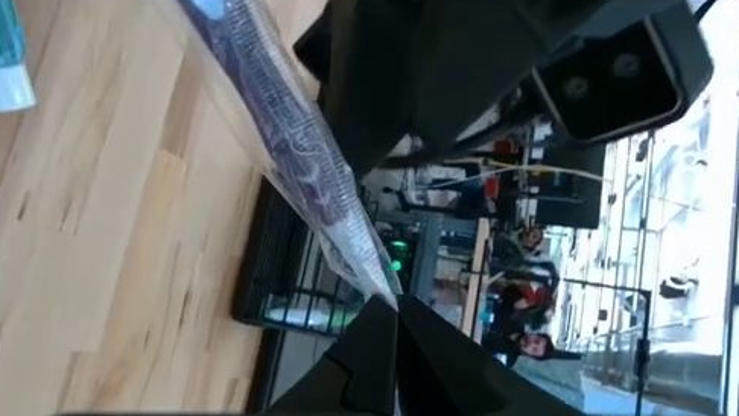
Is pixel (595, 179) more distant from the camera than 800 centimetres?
Nope
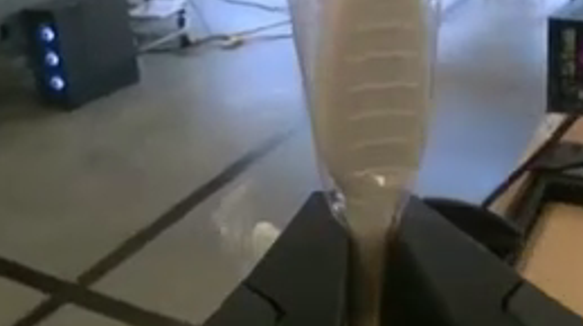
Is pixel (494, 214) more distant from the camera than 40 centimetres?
Yep
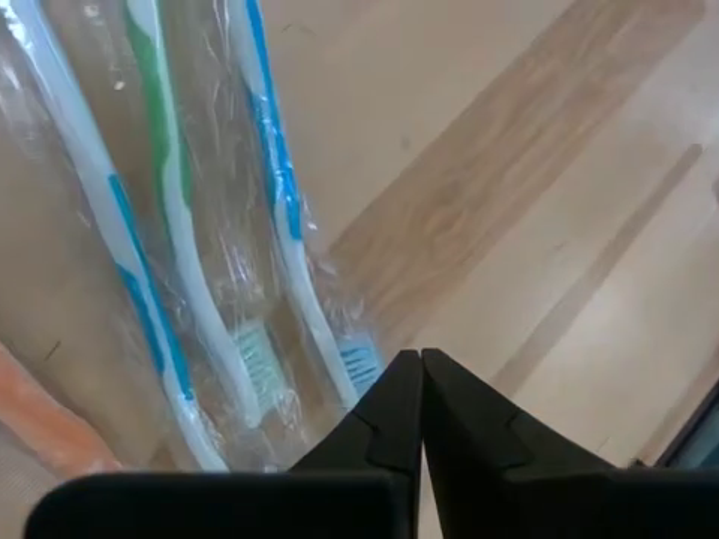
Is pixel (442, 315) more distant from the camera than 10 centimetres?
Yep
